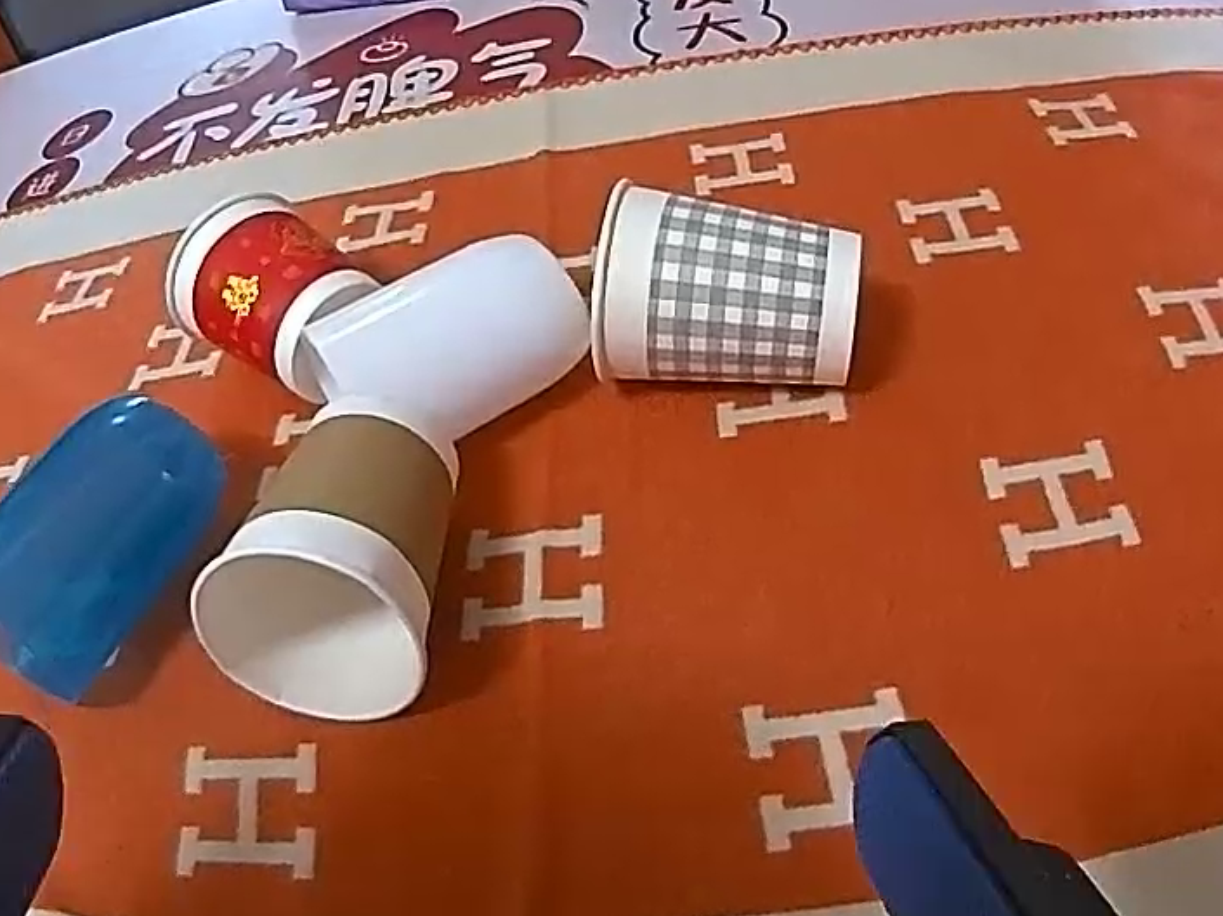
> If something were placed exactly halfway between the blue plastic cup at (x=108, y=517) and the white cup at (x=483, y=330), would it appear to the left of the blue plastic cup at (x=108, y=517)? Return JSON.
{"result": "no"}
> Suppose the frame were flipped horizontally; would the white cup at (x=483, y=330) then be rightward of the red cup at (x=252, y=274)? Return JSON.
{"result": "no"}
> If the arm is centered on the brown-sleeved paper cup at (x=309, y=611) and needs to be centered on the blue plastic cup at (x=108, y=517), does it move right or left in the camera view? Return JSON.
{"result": "left"}
